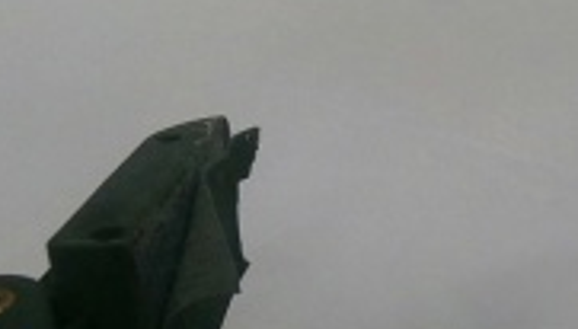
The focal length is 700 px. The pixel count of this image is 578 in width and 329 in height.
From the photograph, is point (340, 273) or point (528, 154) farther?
point (528, 154)

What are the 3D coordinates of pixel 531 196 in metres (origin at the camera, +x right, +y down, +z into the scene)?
(0.062, 0.008, 0.170)

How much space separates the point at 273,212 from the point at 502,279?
56 millimetres

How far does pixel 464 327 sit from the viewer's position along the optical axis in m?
0.144

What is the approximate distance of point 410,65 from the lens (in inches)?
8.13

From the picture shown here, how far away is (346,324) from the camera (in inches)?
5.73

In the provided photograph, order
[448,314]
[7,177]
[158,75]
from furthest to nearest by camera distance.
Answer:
[158,75], [7,177], [448,314]

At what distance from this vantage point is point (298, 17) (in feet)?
0.729

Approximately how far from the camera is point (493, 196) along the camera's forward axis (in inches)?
6.70

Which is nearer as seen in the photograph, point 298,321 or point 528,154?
point 298,321

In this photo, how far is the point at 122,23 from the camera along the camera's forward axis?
218 mm

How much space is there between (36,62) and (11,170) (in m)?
0.041

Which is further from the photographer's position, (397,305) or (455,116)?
(455,116)

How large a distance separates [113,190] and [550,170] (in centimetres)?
12.6

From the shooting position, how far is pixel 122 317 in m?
0.079

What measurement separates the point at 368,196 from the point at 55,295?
0.333 feet

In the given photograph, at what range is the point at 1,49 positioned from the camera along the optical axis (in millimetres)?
209

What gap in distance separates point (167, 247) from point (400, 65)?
13.6cm

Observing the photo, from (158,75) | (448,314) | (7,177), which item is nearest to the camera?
(448,314)

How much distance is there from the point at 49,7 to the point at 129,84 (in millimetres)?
44

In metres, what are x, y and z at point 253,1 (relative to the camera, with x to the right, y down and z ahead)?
(-0.010, -0.051, 0.227)

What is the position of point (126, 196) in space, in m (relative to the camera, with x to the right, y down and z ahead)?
(-0.019, 0.004, 0.087)

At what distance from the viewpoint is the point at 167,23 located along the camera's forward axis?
0.218 m
